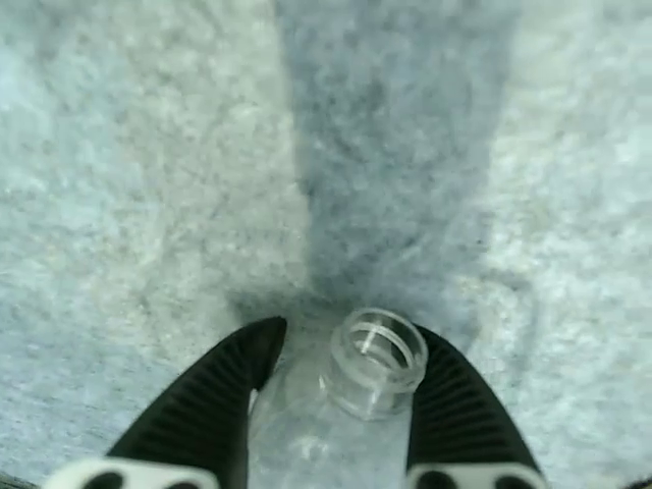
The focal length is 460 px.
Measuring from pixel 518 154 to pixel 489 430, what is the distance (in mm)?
53

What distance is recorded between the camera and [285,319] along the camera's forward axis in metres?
0.125

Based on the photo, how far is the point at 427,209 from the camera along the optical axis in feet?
0.319

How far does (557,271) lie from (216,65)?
0.275 ft

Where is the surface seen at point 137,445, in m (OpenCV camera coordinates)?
(-0.034, 0.034, 0.078)

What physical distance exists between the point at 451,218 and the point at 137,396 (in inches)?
5.11

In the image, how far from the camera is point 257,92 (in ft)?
0.276

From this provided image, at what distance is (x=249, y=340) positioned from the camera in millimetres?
109

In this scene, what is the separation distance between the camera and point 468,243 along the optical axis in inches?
4.02

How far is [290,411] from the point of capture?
103 mm

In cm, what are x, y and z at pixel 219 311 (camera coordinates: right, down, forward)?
(-3.3, 1.8, 12.7)

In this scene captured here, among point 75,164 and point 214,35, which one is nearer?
point 214,35

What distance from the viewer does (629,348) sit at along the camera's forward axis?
118 mm

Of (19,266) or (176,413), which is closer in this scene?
(176,413)

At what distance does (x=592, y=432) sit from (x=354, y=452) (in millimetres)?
88

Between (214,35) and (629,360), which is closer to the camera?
(214,35)

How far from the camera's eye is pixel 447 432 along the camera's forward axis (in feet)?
0.298

